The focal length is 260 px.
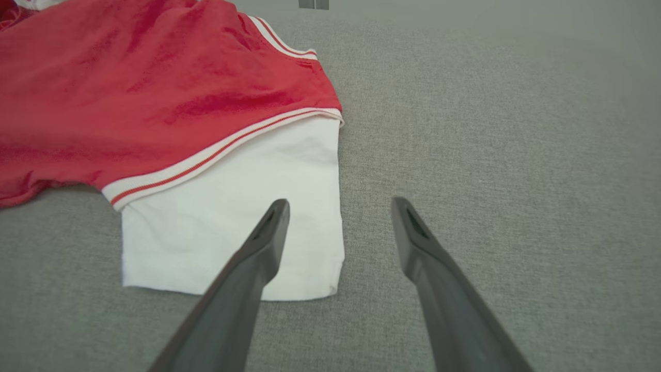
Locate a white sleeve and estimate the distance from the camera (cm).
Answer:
[232,217], 15.8 cm

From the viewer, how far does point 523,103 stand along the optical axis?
223 millimetres

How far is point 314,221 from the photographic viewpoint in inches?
6.19

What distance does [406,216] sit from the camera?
92 millimetres

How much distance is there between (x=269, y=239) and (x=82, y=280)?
0.143 metres

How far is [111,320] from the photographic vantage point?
135 mm

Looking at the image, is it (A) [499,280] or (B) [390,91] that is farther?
(B) [390,91]

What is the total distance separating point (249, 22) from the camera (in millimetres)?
239

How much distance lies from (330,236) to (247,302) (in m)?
0.086

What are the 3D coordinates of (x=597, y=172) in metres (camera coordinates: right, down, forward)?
(0.199, -0.009, 0.182)

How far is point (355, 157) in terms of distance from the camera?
18.4 centimetres

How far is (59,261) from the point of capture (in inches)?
5.83

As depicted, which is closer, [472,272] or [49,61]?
[472,272]

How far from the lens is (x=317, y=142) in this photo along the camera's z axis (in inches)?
7.02

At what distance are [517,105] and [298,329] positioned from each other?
250mm

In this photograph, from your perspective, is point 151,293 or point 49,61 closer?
point 151,293

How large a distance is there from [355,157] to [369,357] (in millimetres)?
121

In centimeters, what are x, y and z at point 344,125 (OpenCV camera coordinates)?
(1.1, -4.7, 20.1)
